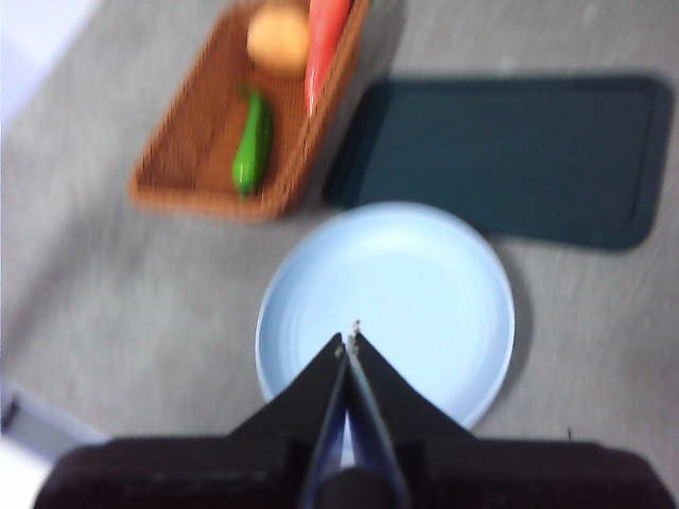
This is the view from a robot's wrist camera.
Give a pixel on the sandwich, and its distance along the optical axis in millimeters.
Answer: I can't see the sandwich here.
Locate a plate and estimate the distance from the camera (millimeters).
Answer: (384, 308), 383 millimetres
